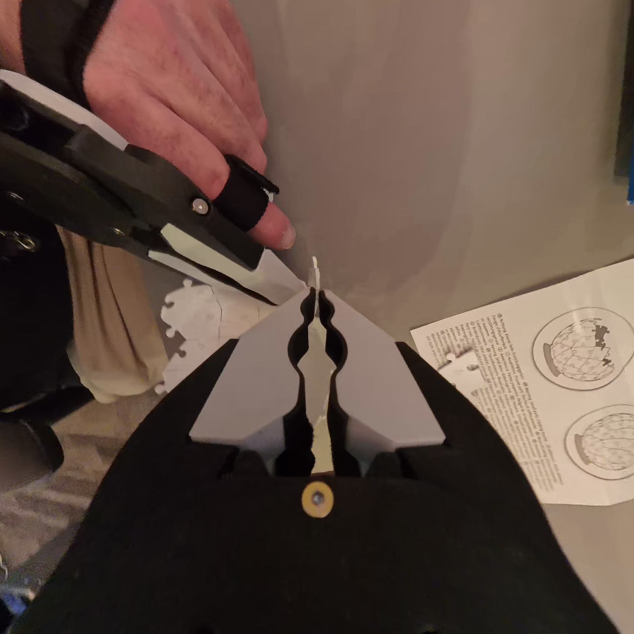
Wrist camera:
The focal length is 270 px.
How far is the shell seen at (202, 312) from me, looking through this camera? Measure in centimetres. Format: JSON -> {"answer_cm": 23.1}
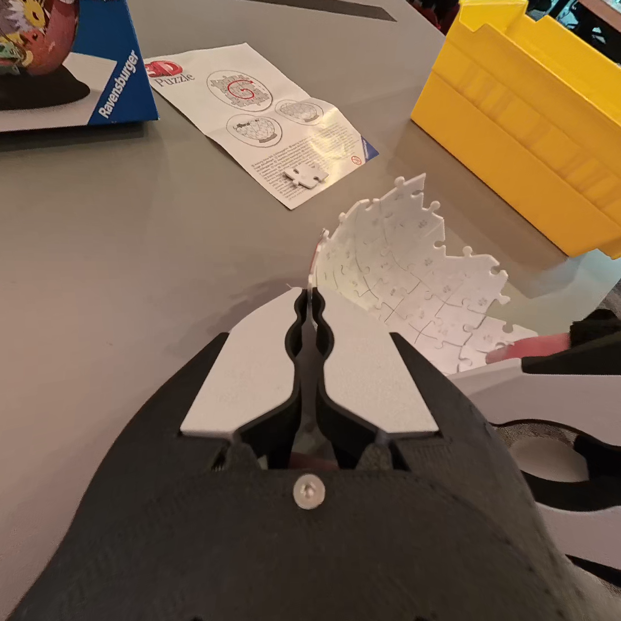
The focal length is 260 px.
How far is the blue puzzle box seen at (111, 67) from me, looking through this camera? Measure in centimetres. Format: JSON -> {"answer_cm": 16.9}
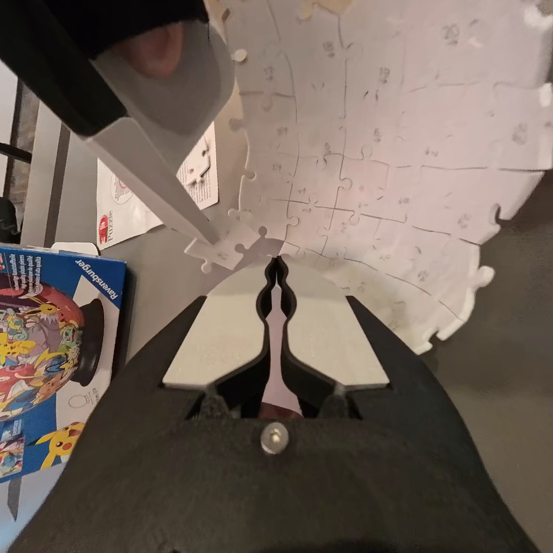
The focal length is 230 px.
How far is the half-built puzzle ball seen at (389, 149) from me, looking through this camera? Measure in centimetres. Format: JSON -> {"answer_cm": 9.4}
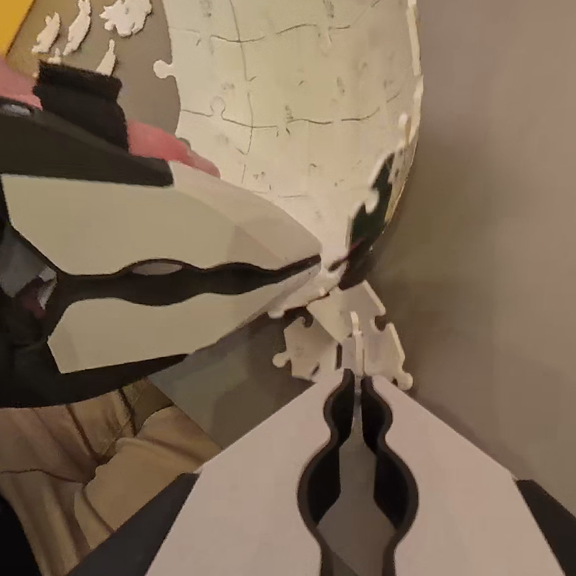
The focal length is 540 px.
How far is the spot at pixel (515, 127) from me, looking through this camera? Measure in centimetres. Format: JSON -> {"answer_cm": 18.4}
